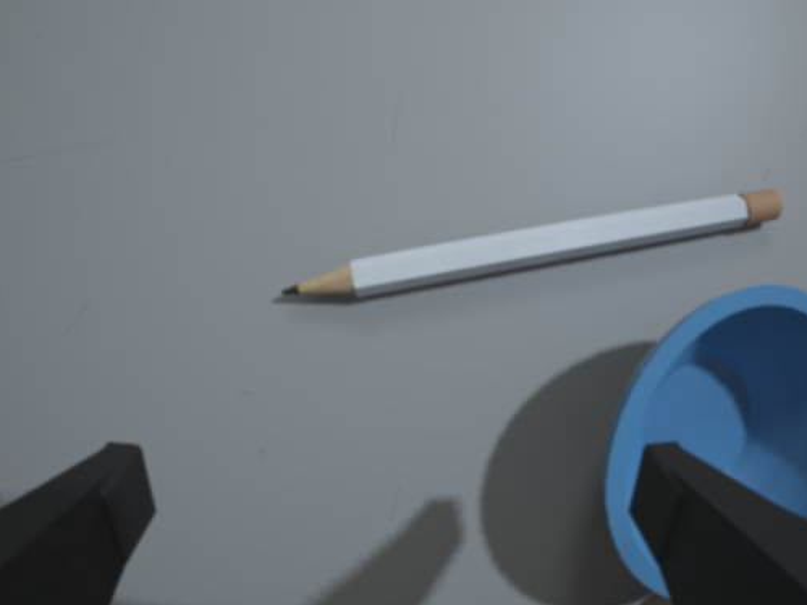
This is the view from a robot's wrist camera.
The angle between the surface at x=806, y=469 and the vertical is 29 degrees.
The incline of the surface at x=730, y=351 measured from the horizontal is 50 degrees.
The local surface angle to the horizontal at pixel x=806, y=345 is 64 degrees.
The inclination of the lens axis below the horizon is 86 degrees.
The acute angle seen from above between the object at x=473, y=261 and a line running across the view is 10 degrees.
